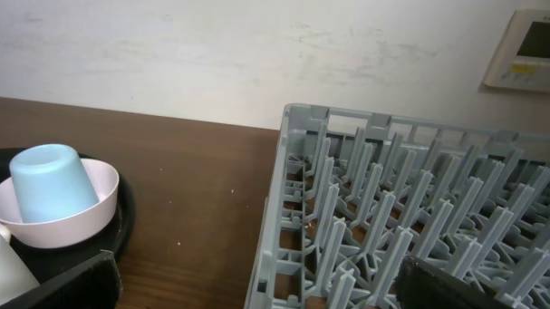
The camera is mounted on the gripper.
Horizontal direction the light blue cup @ column 53, row 187 must be moved in the image to align with the gripper: right.
Direction to move the gripper sideways, toward the white bowl @ column 57, row 234: left.
For the white bowl @ column 57, row 234 versus the light blue cup @ column 53, row 187 in the camera frame, the vertical direction is down.
